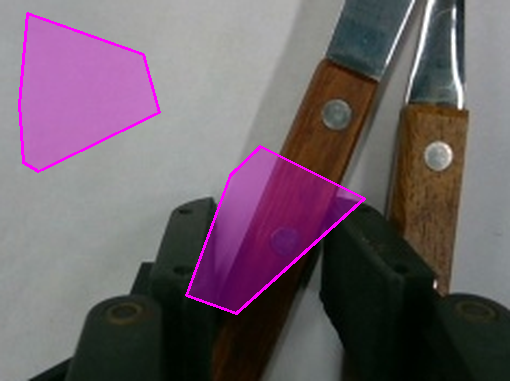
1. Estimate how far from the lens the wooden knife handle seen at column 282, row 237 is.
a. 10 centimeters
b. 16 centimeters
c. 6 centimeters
a
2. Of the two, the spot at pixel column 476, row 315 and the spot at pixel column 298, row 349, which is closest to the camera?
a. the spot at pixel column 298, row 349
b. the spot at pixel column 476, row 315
b
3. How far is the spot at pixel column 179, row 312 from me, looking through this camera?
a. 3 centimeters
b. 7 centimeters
b
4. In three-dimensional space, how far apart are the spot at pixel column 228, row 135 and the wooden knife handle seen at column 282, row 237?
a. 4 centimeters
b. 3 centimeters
b
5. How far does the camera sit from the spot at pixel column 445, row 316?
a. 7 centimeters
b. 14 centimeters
a
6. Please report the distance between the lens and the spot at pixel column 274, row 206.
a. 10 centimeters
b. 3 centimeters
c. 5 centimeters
a
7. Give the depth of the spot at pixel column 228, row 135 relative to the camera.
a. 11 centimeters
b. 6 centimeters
a
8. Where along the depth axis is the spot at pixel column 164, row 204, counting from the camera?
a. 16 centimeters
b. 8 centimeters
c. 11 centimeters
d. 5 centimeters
c
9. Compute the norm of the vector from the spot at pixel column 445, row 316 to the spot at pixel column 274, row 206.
4 centimeters
